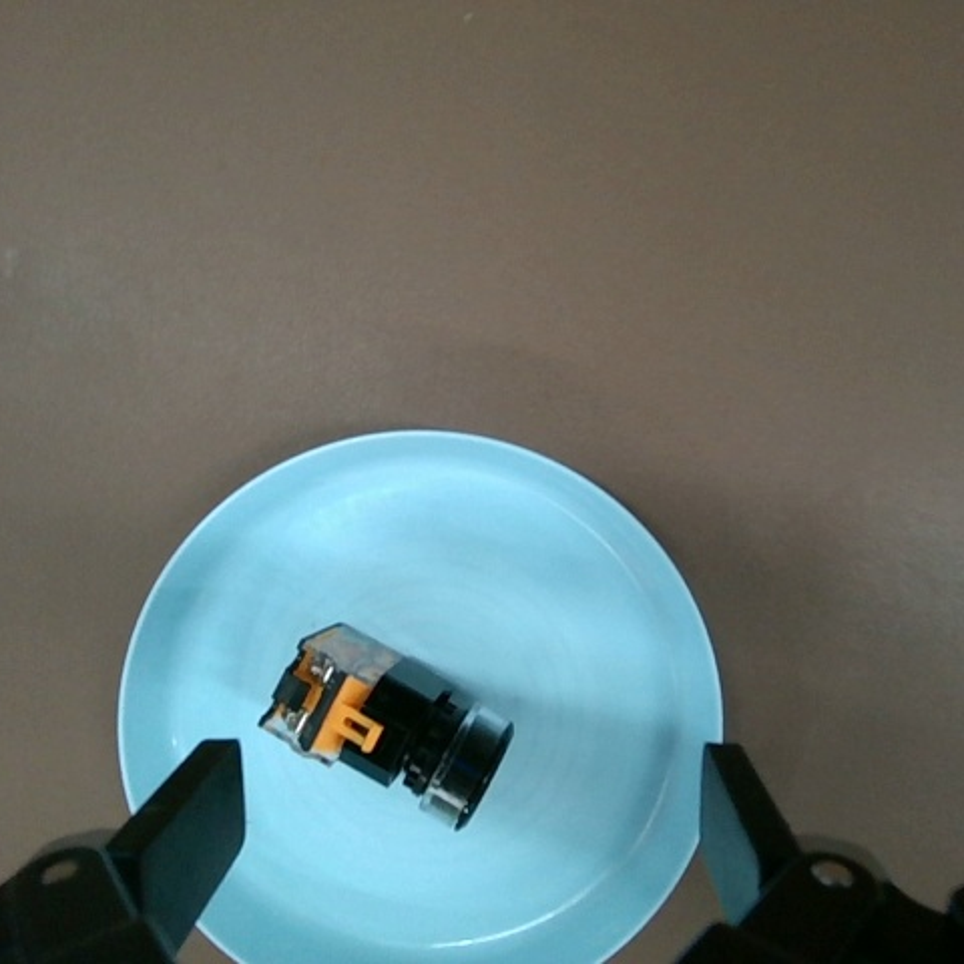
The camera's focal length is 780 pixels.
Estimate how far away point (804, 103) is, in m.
0.250
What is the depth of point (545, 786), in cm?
25.4
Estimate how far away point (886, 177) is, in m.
0.252
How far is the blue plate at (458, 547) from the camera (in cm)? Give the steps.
Physical size ≈ 18.7 cm
Edge pixels: (121, 697), (719, 697)
Size in pixels = 719 - 121 = 598 px
Distance from the camera = focal length × physical size / size in pixels = 780 × 18.7 / 598 = 24.4 cm
